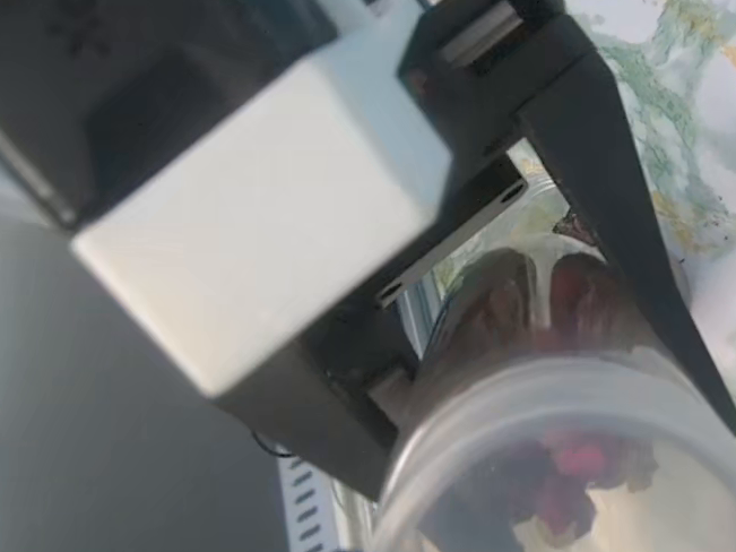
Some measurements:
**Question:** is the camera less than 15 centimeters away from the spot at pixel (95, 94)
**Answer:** Yep.

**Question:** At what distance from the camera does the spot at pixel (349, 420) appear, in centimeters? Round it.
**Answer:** The z-distance from the camera to the spot at pixel (349, 420) is 15 centimeters.

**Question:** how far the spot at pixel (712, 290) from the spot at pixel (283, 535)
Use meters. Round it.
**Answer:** The Euclidean distance from the spot at pixel (712, 290) to the spot at pixel (283, 535) measures 0.31 meters.

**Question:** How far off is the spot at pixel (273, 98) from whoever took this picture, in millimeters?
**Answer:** The range from the camera to the spot at pixel (273, 98) is 72 millimeters.

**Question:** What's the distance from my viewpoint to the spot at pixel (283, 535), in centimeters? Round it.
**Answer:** The distance from the camera to the spot at pixel (283, 535) is 54 centimeters.

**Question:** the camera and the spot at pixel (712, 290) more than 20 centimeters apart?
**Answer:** Yep.

